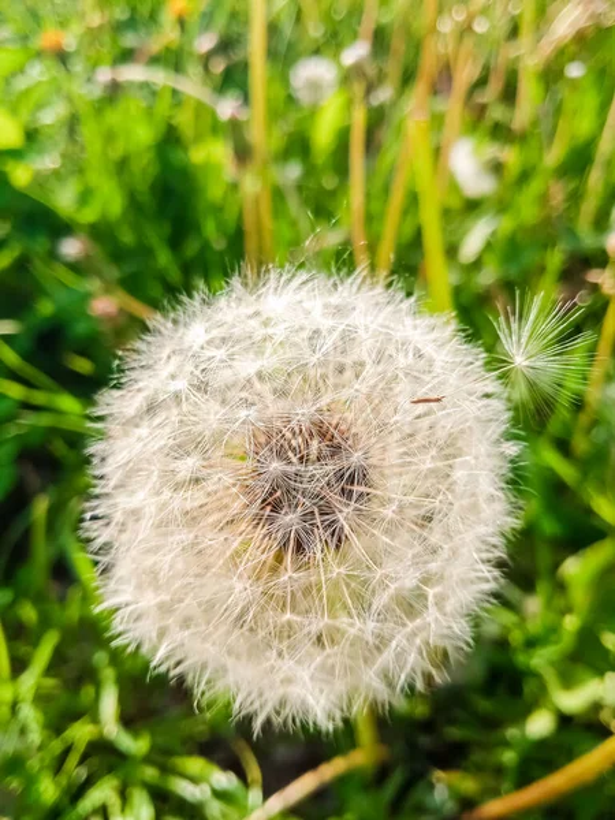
I'm curious how wide the dandelion center at (306, 483) is.
Answer: 11 millimetres
Please tell me the depth of the dandelion center at (306, 483) as seen from the camera.
1. 118 millimetres
2. 211 millimetres
Answer: 1
